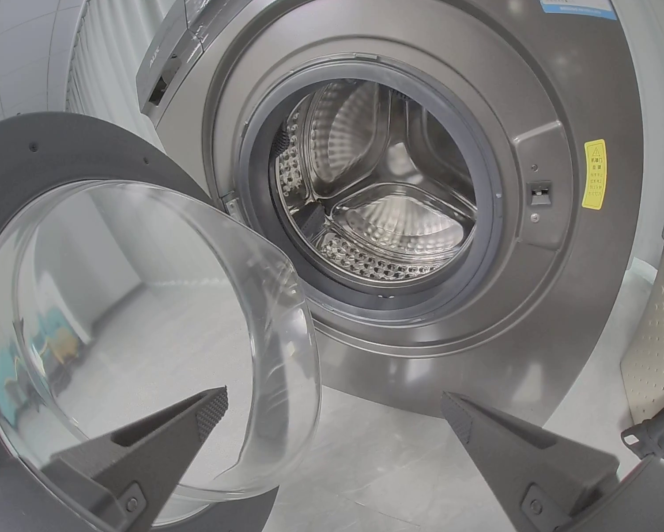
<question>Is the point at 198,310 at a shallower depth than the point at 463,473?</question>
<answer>no</answer>
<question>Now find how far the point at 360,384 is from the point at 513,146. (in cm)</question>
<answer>Roughly 49.6 cm.</answer>
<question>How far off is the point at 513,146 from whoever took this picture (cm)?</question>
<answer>It's about 13.9 cm away.</answer>
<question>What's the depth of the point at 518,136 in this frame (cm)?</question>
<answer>It's roughly 13.3 cm from the lens.</answer>
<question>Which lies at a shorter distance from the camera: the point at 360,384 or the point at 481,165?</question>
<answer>That would be the point at 481,165.</answer>
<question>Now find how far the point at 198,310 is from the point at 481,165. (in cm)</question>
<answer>Straight line: 162.8 cm.</answer>
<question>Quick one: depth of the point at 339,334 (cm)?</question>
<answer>About 39.0 cm from the camera.</answer>
